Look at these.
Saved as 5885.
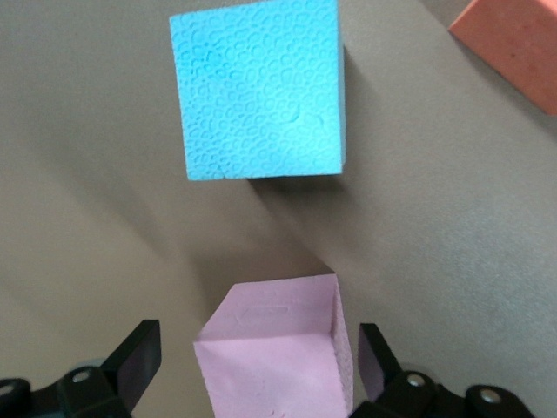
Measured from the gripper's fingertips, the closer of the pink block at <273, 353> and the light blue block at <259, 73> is the pink block.
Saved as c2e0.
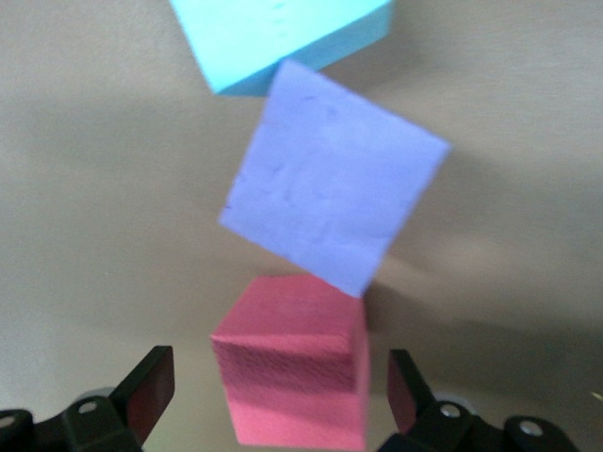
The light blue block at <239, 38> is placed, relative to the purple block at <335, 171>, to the left in this shot.
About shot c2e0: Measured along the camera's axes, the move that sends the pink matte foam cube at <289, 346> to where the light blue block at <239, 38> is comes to 1.5 centimetres to the left, 10.7 centimetres up and 3.2 centimetres back.
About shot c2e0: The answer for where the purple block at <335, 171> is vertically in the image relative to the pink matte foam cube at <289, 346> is up.
